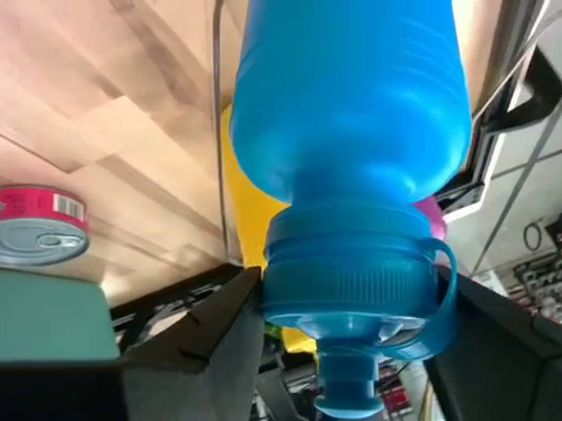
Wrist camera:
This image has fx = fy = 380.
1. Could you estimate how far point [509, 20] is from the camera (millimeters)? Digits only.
277
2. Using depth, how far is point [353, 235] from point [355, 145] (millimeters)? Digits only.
20
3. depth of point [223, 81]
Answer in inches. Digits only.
10.9
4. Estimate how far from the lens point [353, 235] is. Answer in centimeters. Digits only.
8.1
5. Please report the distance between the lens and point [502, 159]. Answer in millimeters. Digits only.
2091
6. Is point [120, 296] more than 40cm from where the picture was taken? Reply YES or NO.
YES
